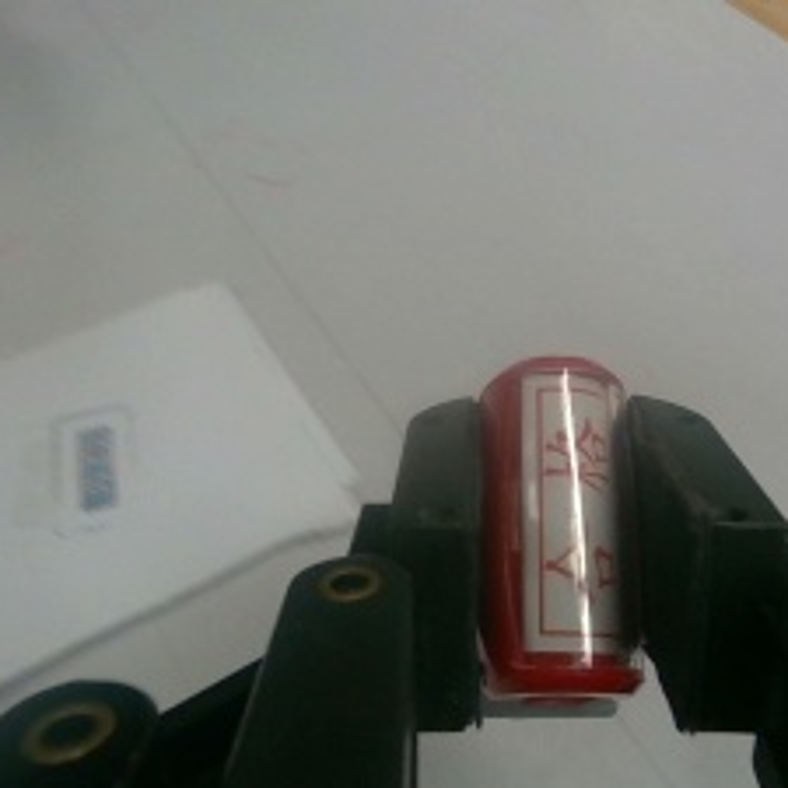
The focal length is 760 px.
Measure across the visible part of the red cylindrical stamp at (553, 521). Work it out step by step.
True span ≈ 4.4 cm
Edge pixels: (543, 358), (564, 697)
Apparent span = √((564 - 543)² + (697 - 358)²) = 340 px
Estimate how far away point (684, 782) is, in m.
0.199
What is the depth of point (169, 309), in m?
0.272
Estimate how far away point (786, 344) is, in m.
0.283
